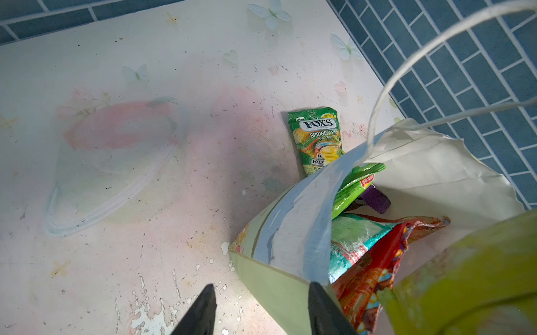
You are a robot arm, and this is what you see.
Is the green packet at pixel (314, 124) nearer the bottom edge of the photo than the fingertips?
No.

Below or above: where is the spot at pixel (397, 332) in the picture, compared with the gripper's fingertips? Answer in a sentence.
The spot at pixel (397, 332) appears below the gripper's fingertips in the picture.

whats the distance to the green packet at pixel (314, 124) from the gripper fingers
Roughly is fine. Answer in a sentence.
The gap between the jaw tips and the green packet at pixel (314, 124) is about 37 centimetres.

